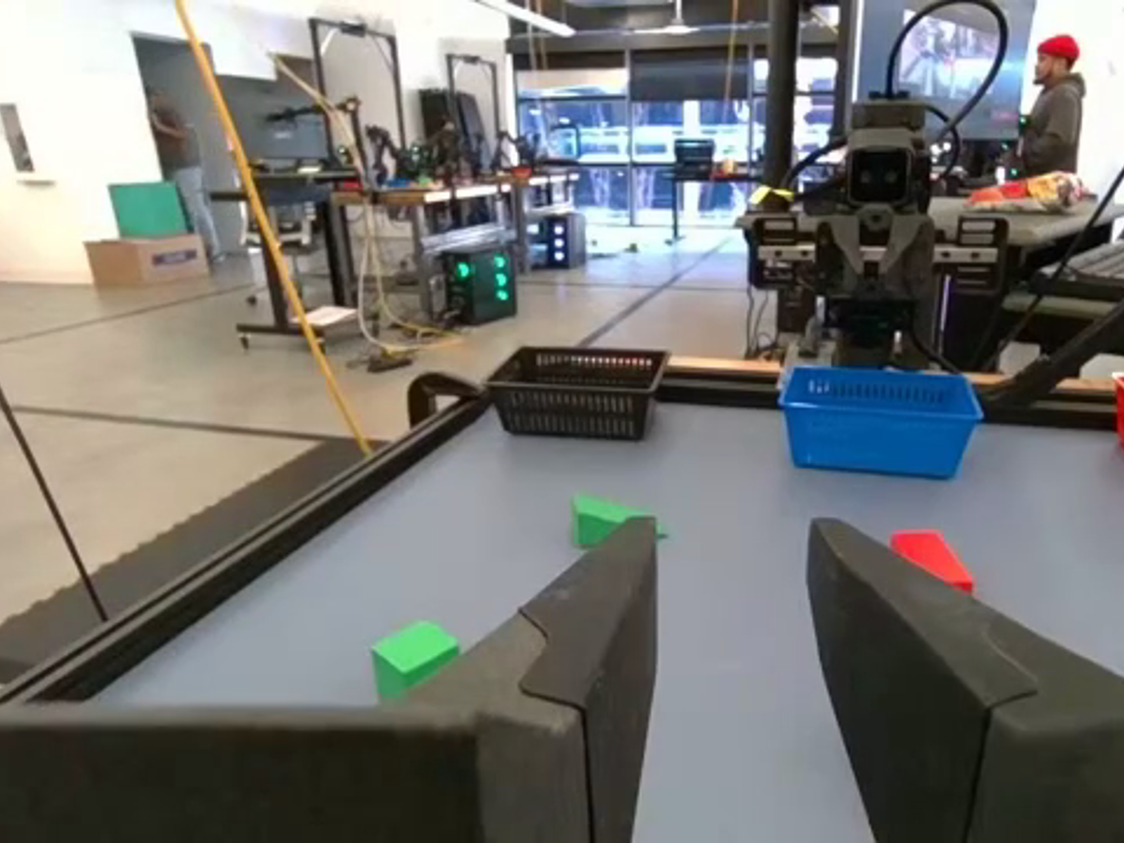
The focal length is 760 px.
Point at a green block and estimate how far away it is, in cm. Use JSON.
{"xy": [415, 652], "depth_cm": 34.3}
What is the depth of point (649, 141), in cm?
545.6
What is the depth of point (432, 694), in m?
0.06
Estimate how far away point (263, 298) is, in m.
5.33
